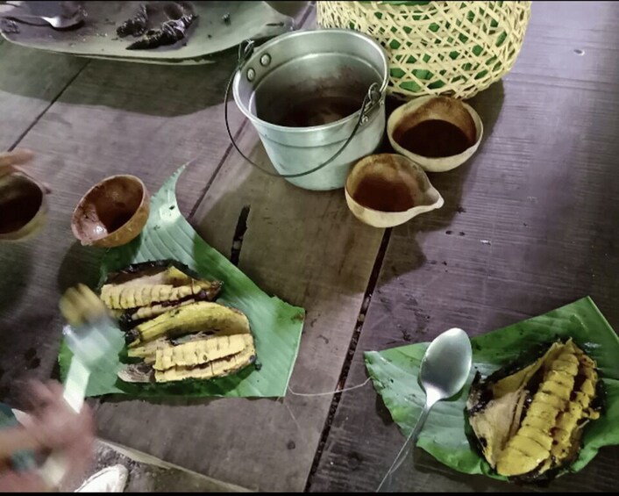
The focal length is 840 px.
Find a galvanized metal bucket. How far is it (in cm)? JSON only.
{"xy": [315, 103], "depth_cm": 112.8}
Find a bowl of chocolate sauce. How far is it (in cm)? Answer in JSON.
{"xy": [389, 190], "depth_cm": 105.1}
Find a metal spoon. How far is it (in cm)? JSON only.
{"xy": [437, 380], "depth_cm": 92.0}
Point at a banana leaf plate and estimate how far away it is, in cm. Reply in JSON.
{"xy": [233, 293], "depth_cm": 101.8}
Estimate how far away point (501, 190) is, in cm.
106.2
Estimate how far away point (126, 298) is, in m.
1.00
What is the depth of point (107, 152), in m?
1.19
